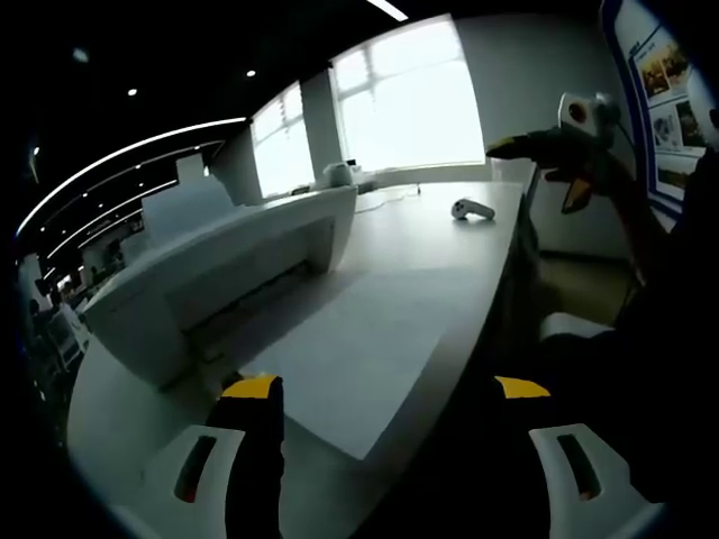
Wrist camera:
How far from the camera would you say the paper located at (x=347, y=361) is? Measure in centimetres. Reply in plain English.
It's 17 cm away.
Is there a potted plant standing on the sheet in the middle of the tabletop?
No, there is no potted plant on the sheet.
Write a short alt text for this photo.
Gripper's wide-angle view of a desk near bright windows
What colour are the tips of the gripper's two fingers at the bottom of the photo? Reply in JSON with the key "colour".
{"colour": "yellow"}
